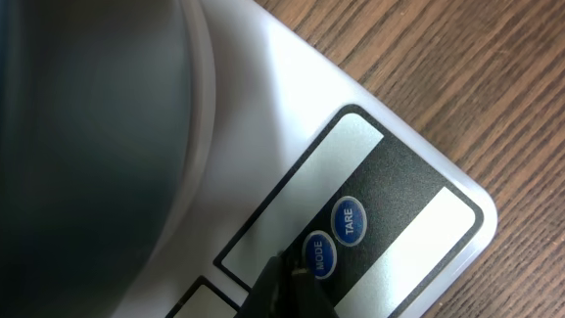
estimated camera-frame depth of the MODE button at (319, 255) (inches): 4.0
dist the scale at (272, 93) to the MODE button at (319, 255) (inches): 2.1
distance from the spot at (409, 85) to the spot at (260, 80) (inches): 2.1
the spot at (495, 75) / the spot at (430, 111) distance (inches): 1.0
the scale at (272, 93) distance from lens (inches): 4.0
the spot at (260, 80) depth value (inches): 4.0
